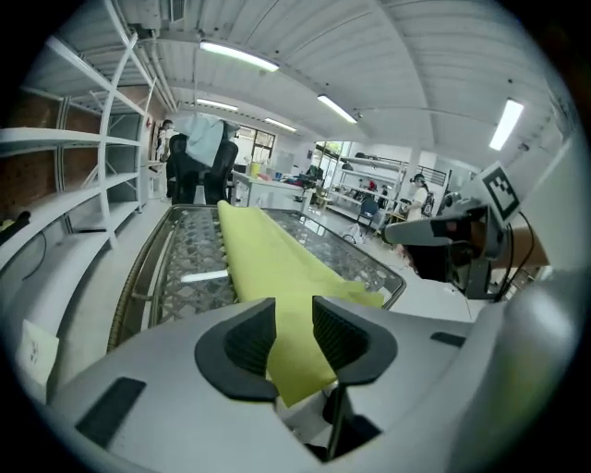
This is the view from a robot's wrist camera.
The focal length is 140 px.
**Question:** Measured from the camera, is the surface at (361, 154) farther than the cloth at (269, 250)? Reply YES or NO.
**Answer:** YES

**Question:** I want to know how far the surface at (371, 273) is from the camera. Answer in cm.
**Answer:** 35.9

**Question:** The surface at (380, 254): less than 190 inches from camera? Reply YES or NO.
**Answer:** YES

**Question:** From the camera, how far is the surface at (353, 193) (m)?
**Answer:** 4.242

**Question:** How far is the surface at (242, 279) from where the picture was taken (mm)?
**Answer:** 227

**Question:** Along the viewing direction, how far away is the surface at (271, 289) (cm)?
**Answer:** 22.0

